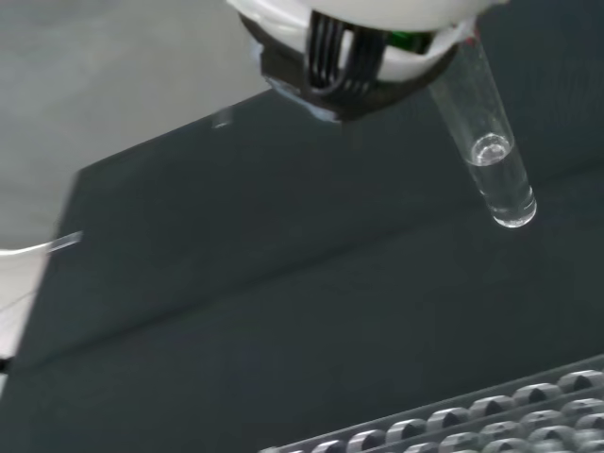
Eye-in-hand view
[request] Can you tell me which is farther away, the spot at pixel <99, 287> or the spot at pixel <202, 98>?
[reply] spot at pixel <202, 98>
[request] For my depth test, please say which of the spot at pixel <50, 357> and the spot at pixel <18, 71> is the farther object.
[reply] spot at pixel <18, 71>
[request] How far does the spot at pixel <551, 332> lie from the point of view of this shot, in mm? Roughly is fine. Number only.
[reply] 413
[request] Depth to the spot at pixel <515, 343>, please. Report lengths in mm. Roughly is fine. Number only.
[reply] 418
